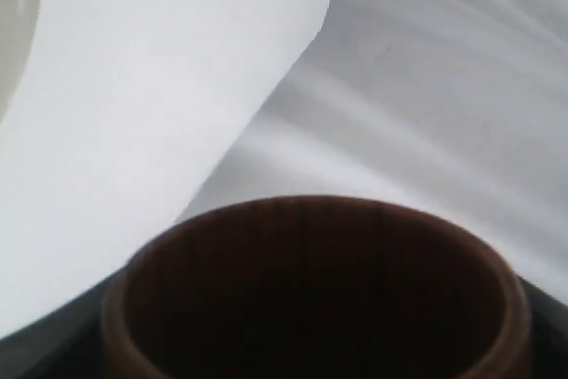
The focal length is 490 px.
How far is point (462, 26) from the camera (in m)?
1.007
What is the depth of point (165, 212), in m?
0.497
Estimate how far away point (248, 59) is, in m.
0.508
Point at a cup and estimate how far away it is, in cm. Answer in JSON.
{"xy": [312, 310], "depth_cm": 12.5}
